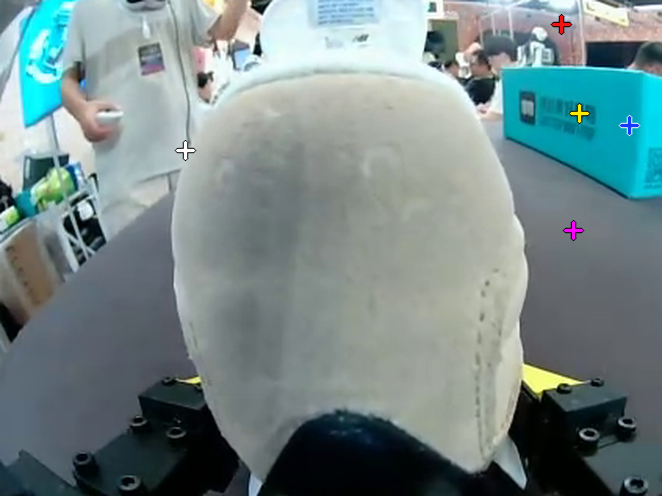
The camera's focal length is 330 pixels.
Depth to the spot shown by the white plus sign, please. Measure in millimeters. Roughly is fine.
875
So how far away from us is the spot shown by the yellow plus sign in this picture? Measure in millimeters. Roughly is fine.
300
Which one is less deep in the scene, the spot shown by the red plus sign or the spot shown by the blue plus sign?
spot shown by the blue plus sign
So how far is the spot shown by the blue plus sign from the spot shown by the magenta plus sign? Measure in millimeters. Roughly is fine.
159
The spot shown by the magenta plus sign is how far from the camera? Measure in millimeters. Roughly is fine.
212
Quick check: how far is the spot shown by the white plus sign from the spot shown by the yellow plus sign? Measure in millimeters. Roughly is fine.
943
